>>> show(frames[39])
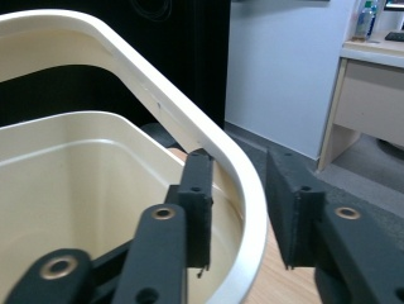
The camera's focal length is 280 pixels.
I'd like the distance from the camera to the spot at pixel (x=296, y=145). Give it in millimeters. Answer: 1663mm
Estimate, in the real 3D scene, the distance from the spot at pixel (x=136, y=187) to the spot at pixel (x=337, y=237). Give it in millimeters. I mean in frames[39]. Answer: 167mm
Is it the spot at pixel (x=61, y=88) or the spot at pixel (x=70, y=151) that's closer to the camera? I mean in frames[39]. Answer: The spot at pixel (x=70, y=151)
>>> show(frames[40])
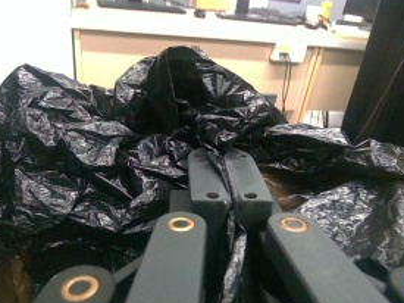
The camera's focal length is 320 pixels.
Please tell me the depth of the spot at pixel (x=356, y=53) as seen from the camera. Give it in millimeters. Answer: 1668mm
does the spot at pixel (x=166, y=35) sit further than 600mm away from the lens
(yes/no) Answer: Yes
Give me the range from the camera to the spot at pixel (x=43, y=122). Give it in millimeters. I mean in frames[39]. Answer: 202mm
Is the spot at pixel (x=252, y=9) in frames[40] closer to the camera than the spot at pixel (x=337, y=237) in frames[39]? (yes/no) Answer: No
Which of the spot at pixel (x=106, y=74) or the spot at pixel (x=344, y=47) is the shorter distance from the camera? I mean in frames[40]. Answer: The spot at pixel (x=106, y=74)
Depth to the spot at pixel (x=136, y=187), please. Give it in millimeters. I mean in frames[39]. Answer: 207mm
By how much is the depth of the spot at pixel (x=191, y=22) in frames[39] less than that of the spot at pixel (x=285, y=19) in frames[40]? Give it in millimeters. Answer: 338mm
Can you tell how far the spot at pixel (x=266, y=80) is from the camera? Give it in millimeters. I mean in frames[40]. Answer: 1626mm
